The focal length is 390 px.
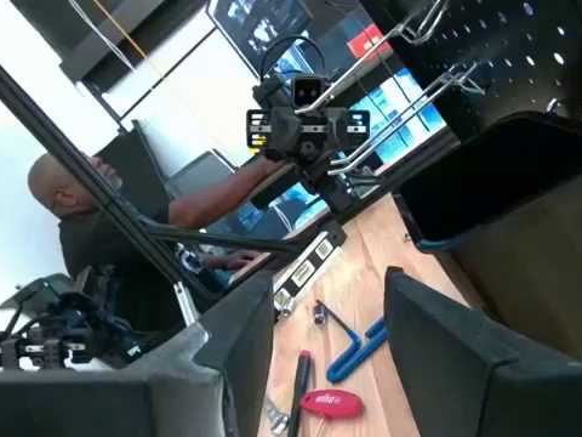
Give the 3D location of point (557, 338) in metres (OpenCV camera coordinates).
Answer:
(0.127, 0.057, 0.185)

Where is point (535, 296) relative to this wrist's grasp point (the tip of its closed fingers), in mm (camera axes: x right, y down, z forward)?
(98, 16, 65)

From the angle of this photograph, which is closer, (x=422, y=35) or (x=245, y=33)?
(x=422, y=35)

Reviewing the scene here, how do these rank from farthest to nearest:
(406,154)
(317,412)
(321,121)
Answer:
(406,154) > (321,121) > (317,412)

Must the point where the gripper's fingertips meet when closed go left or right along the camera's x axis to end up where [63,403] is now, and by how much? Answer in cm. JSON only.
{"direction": "left", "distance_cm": 3.2}

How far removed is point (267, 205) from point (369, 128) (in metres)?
0.625

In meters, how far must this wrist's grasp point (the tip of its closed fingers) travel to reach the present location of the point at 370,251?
0.490

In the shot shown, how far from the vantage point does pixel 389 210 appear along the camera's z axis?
668mm

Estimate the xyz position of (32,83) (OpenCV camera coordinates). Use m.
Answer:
(-2.076, -1.085, 3.135)

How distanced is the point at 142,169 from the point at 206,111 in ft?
2.151

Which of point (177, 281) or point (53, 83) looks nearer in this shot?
point (177, 281)

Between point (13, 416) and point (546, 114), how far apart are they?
0.742ft

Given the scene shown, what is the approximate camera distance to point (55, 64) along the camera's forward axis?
3281mm

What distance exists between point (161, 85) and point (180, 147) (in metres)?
0.506

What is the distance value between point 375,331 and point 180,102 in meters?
2.997

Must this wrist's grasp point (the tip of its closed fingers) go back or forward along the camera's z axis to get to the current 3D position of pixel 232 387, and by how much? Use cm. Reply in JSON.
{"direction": "back", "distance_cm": 4.5}

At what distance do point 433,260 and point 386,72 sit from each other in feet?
2.356

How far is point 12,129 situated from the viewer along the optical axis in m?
3.013

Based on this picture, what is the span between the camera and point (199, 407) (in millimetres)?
49

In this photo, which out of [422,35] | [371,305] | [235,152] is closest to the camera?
[422,35]

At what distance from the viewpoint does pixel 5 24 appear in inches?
124.09

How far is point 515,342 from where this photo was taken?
65mm

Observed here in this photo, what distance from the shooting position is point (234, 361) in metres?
0.064

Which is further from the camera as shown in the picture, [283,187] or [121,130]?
[121,130]

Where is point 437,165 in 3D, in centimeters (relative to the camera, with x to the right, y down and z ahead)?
(8.6, -3.1, 22.9)

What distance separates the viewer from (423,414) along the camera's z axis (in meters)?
0.081

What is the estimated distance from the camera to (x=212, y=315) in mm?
77
